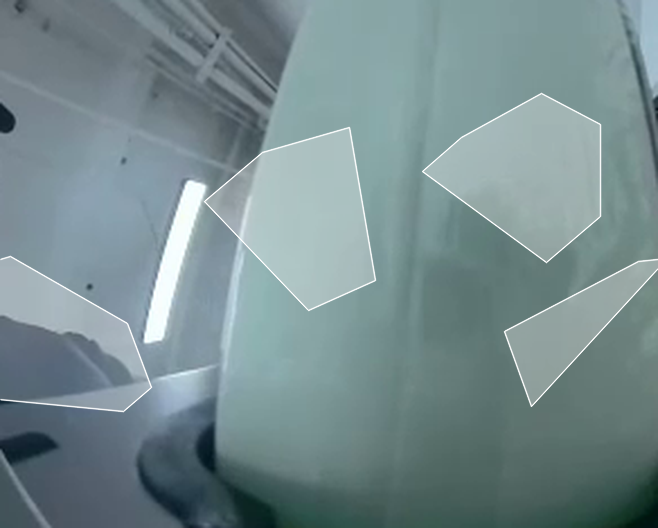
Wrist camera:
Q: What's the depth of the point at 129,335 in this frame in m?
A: 3.39 m
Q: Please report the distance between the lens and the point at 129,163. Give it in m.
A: 2.72 m
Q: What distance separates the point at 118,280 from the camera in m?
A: 3.08 m
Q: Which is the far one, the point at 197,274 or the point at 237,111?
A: The point at 197,274
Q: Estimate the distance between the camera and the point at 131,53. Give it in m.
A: 2.27 m
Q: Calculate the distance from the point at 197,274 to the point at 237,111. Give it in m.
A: 1.83 m
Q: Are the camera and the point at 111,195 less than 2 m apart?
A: No
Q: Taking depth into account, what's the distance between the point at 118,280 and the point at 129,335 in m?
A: 0.62 m
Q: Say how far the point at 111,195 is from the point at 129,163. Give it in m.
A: 0.29 m
